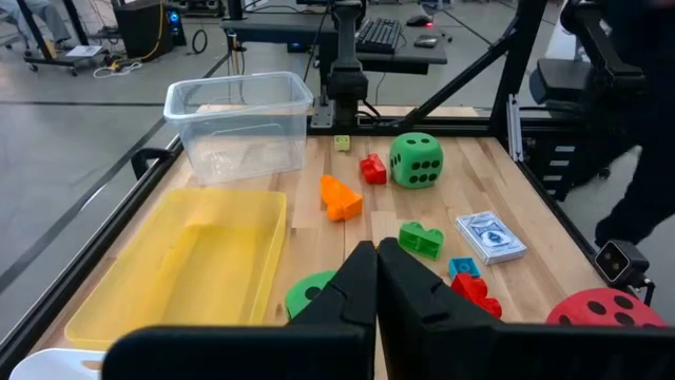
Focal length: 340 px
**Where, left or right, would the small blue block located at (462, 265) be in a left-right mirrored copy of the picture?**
left

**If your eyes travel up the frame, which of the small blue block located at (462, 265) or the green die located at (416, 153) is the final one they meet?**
the green die

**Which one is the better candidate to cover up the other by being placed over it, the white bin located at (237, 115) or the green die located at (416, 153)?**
the white bin

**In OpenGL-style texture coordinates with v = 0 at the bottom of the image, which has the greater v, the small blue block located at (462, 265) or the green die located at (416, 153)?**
the green die

